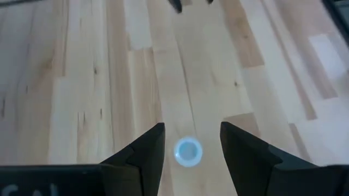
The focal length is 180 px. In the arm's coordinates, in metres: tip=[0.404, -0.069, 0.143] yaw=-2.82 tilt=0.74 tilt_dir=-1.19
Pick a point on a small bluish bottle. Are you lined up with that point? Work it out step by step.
Small bluish bottle: pixel (189, 151)
Where the gripper would land if lowered straight down: (190, 148)
Error right in the image ~ -0.001 m
Error up in the image ~ -0.004 m
Image right, in the arm's axes = (cos(yaw), sin(yaw)) = (cos(-2.82), sin(-2.82)) = (-0.949, -0.316)
Image up, in the arm's axes = (-sin(yaw), cos(yaw)) = (0.316, -0.949)
Move = error right * image right + error up * image up = -0.001 * (-0.949, -0.316) + (-0.004) * (0.316, -0.949) = (0.000, 0.004) m
New position = tip + move = (0.404, -0.069) + (0.000, 0.004) = (0.404, -0.065) m
Distance to move = sqrt(0.000**2 + 0.004**2) = 0.004 m
Lined up (within 0.02 m)? 0.004 < 0.02, so yes
